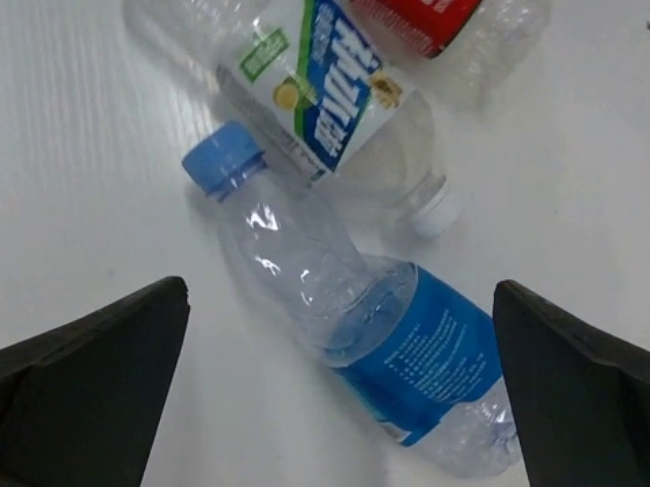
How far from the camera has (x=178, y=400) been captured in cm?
27.0

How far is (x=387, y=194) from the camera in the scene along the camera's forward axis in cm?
24.6

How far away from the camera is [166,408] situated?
0.883 ft

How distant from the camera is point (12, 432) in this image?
8.0cm

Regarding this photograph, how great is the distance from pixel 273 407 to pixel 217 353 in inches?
1.60

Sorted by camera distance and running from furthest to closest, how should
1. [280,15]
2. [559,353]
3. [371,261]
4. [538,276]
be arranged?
1. [538,276]
2. [371,261]
3. [280,15]
4. [559,353]

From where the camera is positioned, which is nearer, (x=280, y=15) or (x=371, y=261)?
(x=280, y=15)

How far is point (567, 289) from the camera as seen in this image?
12.56 inches

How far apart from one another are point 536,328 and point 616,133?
276 mm

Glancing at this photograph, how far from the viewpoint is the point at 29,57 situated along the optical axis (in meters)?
0.26

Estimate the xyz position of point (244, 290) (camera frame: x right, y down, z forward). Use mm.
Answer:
(-41, 24, 278)

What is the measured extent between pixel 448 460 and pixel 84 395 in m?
0.22

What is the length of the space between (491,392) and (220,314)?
13.9cm

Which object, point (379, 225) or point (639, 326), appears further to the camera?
point (639, 326)

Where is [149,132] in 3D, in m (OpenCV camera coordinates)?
(-0.087, -0.056, 0.269)

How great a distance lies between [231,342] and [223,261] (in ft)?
0.14

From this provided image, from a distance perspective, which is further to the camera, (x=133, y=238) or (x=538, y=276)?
(x=538, y=276)

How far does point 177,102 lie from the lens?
0.27 meters

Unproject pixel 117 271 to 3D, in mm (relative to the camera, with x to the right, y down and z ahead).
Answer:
(-100, 14, 265)

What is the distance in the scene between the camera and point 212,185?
0.747 feet

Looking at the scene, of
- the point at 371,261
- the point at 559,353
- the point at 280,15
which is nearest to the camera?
the point at 559,353

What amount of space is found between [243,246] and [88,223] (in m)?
0.08

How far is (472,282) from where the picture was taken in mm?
305
